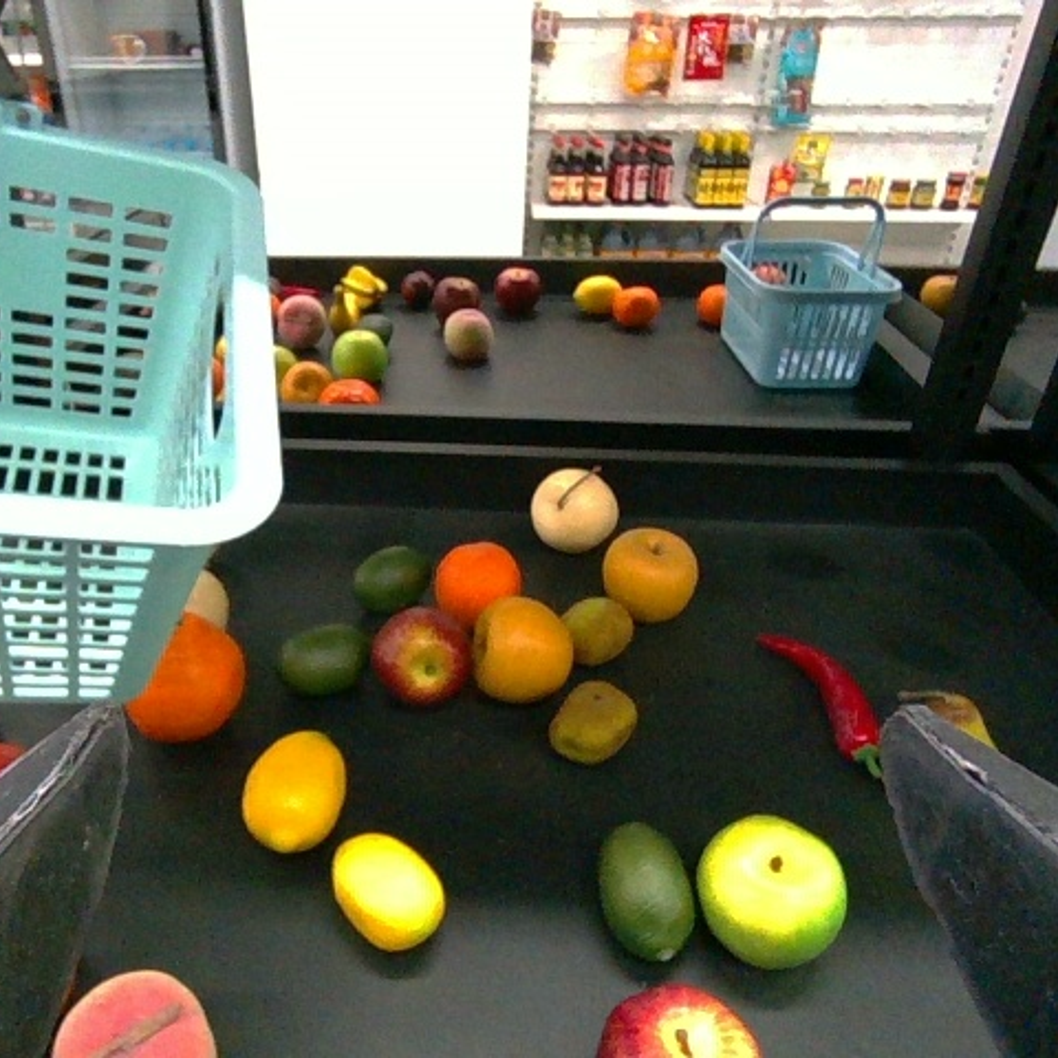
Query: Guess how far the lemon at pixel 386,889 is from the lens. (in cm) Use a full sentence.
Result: The lemon at pixel 386,889 is at a depth of 53.0 cm.
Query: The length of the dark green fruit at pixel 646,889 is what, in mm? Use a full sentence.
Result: Lengthwise, the dark green fruit at pixel 646,889 comes in at around 80 mm.
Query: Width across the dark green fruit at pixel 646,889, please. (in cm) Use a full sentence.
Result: In reality, the dark green fruit at pixel 646,889 is 5.7 cm wide.
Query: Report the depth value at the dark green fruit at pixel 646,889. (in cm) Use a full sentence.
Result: From the lens, the dark green fruit at pixel 646,889 is about 52.4 cm away.
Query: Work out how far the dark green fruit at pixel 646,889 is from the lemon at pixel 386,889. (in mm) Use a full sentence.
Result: A string stretched from the dark green fruit at pixel 646,889 to the lemon at pixel 386,889 would measure 156 mm.
